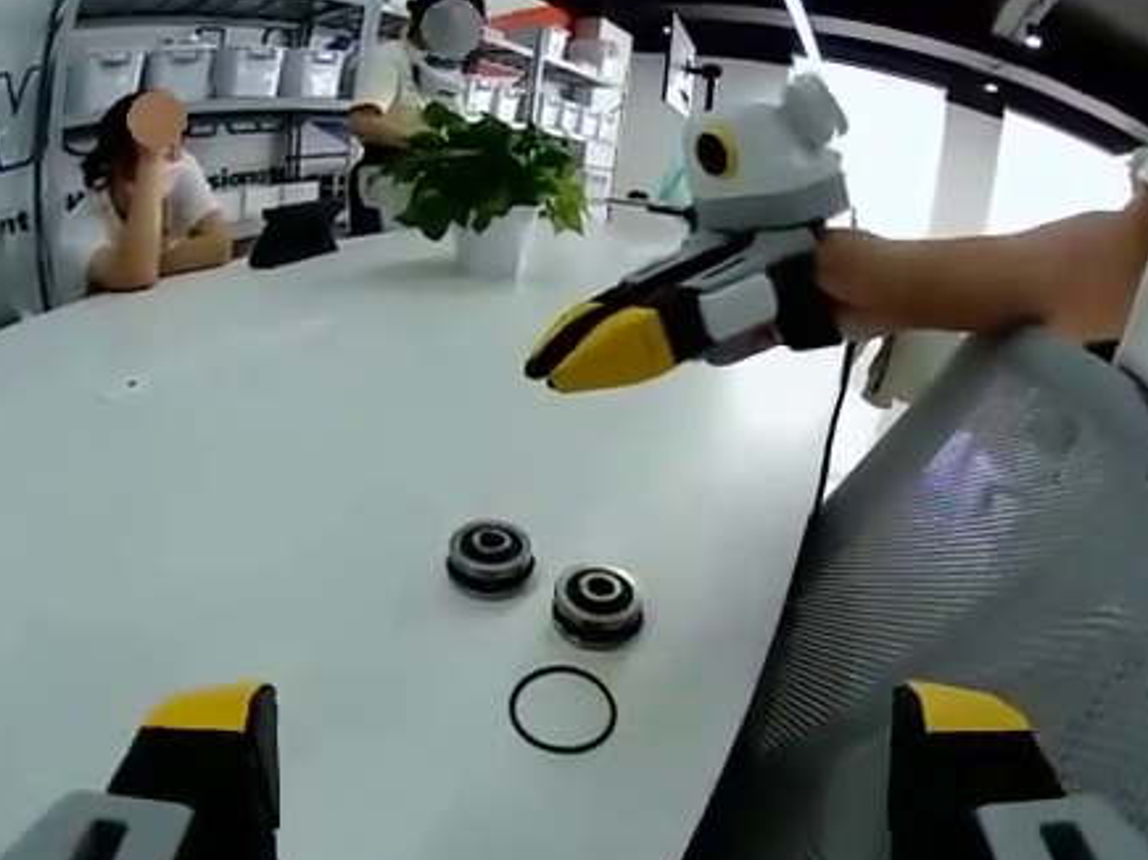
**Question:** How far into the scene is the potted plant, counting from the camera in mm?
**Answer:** About 823 millimetres.

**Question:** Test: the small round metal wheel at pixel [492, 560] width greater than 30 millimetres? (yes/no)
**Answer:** Yes.

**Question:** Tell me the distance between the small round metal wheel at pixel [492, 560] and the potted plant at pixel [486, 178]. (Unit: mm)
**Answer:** About 754 millimetres.

